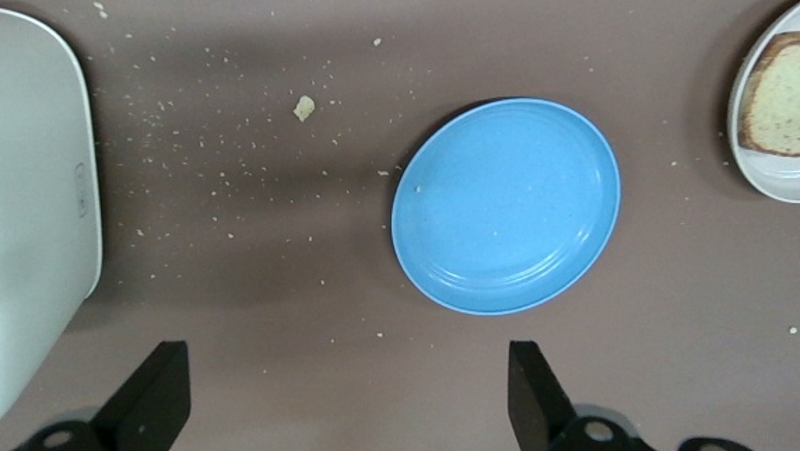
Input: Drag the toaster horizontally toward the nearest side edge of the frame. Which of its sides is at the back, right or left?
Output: right
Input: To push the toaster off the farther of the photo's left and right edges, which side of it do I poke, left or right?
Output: left
